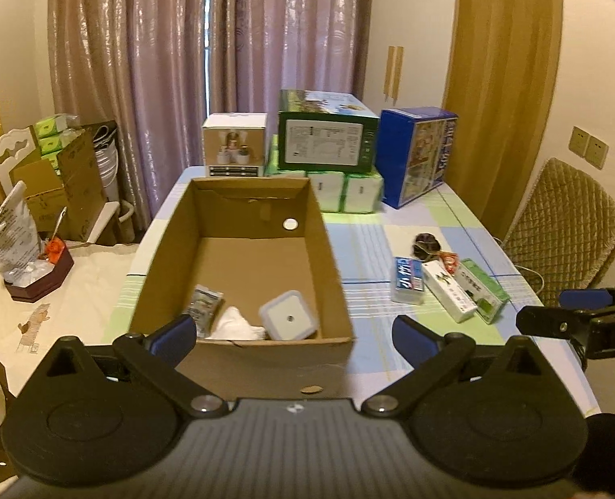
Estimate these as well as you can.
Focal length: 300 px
viewer distance to pixel 493,304 (metres): 0.43
viewer distance to pixel 425,252 (metres): 0.56
viewer distance to pixel 506,128 (metres): 0.83
viewer distance to pixel 46,176 (metres): 0.79
viewer distance to pixel 315,63 (metres): 1.40
viewer distance to pixel 74,327 (metres): 0.65
d(pixel 74,327, pixel 315,63) (metres): 1.61
